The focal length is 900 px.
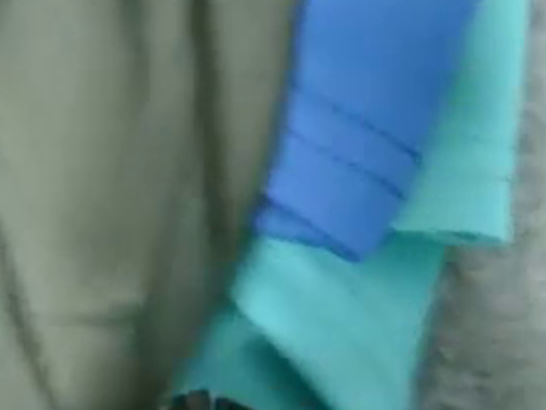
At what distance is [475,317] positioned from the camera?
6.61 inches

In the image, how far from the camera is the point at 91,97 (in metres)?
0.137

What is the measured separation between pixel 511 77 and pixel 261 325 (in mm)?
64

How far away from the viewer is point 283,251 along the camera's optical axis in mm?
150

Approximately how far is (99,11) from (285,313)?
0.056 meters

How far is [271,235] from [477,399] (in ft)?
0.164

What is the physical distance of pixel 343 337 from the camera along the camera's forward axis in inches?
5.85

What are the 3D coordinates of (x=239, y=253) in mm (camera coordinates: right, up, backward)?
(-6, -8, -148)

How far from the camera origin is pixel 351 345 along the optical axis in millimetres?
149

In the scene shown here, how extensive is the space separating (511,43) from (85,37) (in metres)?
0.076

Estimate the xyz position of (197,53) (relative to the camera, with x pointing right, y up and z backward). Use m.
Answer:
(-0.012, 0.024, -0.144)

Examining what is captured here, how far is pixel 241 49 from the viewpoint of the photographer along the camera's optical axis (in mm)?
146

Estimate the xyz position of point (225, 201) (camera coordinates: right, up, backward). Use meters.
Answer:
(-0.008, 0.001, -0.144)

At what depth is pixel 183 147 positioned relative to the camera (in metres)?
0.141

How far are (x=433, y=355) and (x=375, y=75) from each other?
0.176 feet

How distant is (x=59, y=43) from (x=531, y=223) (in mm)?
93

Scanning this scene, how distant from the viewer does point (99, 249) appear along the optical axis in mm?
133

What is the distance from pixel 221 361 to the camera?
149mm
